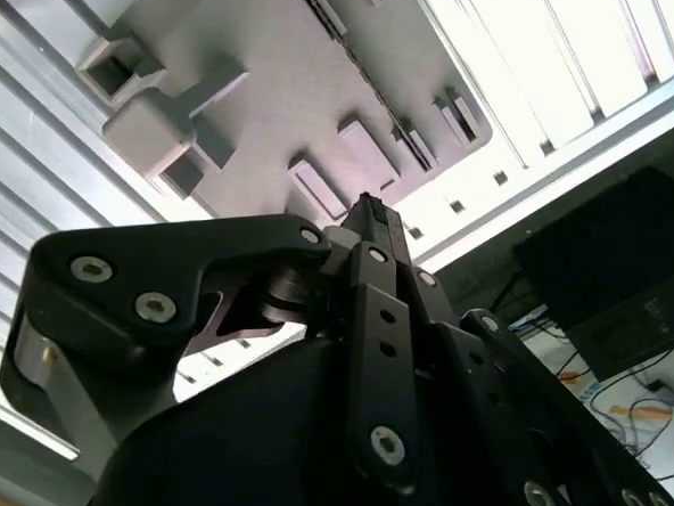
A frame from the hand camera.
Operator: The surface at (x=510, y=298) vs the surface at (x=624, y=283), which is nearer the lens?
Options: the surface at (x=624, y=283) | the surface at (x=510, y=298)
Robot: the surface at (x=624, y=283)
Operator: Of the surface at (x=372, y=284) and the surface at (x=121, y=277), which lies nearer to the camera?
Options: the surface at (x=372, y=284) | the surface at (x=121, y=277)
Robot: the surface at (x=121, y=277)
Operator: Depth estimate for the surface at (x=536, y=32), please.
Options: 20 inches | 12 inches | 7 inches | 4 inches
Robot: 12 inches
